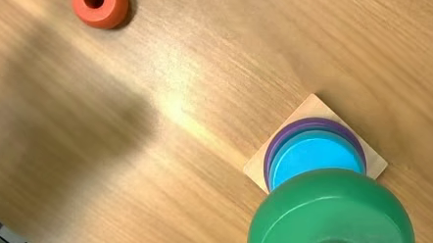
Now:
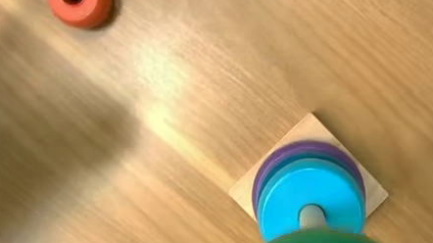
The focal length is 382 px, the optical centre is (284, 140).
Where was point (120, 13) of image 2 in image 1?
[136, 13]
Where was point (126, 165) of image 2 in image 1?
[149, 151]
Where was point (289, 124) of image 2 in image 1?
[294, 105]
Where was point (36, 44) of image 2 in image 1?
[62, 46]
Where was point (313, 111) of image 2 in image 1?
[316, 92]
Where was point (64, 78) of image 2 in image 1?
[88, 75]
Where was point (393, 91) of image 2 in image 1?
[388, 70]
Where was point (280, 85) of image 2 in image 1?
[284, 71]
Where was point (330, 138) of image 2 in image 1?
[332, 115]
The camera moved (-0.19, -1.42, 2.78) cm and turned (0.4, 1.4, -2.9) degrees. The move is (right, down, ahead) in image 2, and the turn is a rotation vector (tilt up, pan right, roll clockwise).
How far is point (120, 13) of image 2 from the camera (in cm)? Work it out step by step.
Same point in image 1: (136, 13)
Lens distortion: small
Without the rotation = (136, 13) rotated by (-0.4, -1.4, 2.9) degrees = (132, 7)
Parallax in x = 132 - 120 = 12 px
Pixels from centre = 132 - 284 = -152 px
Depth = (focal length × move right - pixels from centre × move ahead) / parallax = (382 × (-0.19) - (-152) × 2.78) / 12 = (-72.58 - (-422.56)) / 12 = 349.98 / 12 = 29.2 cm
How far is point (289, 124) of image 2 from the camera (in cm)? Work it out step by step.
Same point in image 1: (294, 105)
Lens distortion: small
Without the rotation = (294, 105) rotated by (-0.4, -1.4, 2.9) degrees = (286, 108)
Parallax in y = 108 - 124 = -16 px
Pixels from centre = 108 - 140 = -32 px
Depth = (focal length × move down - pixels from centre × move ahead) / parallax = (382 × (-1.42) - (-32) × 2.78) / (-16) = (-542.44 - (-88.96)) / (-16) = -453.48 / (-16) = 28.3 cm
